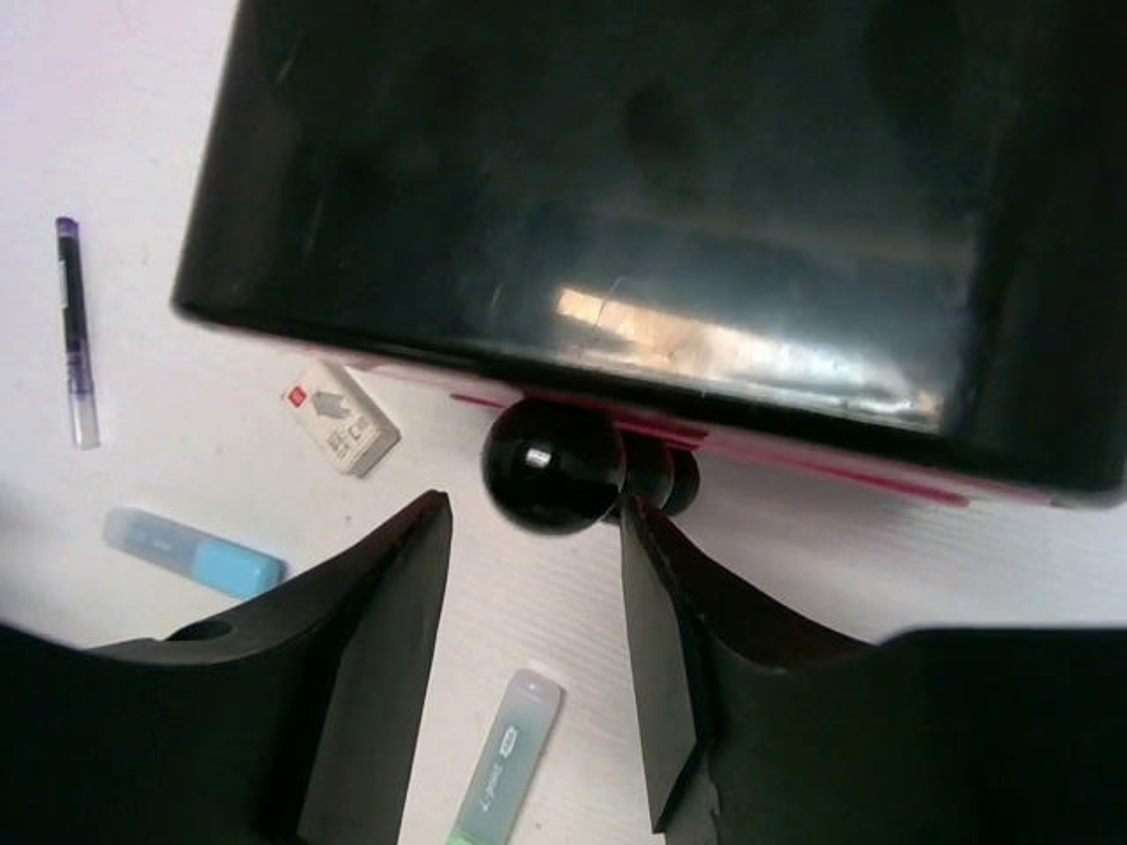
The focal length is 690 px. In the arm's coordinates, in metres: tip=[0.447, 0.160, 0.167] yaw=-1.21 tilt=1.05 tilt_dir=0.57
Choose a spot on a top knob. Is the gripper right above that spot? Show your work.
Top knob: pixel (553, 462)
Going straight down, the gripper lands at: (534, 509)
Gap right in the picture ~ 0.007 m
Gap up in the picture ~ 0.010 m
Picture right, in the arm's axes = (cos(yaw), sin(yaw)) = (cos(-1.21), sin(-1.21)) = (0.353, -0.936)
Picture up, in the arm's axes = (-sin(yaw), cos(yaw)) = (0.936, 0.353)
Move = gap right * picture right + gap up * picture up = 0.007 * (0.353, -0.936) + 0.010 * (0.936, 0.353) = (0.012, -0.003) m
Goal = tip + move = (0.447, 0.160) + (0.012, -0.003) = (0.459, 0.157) m
Length of the move = sqrt(0.012**2 + (-0.003)**2) = 0.012 m
Lined up (within 0.02 m)? 0.012 < 0.02, so yes
